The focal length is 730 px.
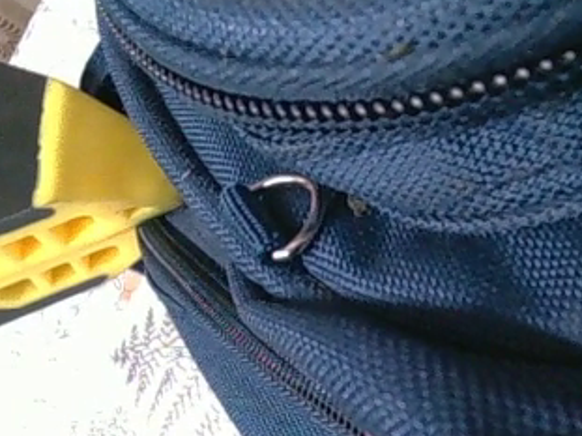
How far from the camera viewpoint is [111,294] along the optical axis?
1.207 ft

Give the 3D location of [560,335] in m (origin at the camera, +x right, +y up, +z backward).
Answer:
(0.026, -0.011, -0.068)

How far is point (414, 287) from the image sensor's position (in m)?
0.082

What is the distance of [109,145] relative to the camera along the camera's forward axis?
0.608ft

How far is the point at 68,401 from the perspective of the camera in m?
0.357

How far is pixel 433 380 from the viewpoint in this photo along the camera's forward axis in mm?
66

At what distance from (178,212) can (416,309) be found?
11.9 centimetres

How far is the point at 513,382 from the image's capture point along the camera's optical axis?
63mm

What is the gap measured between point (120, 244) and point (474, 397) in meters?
0.151

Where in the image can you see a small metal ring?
(291, 214)

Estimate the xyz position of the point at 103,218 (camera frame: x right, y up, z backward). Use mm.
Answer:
(-46, 0, -189)

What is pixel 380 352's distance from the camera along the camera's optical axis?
7.3 centimetres

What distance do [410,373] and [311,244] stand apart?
0.097 feet

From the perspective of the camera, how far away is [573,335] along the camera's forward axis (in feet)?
0.218
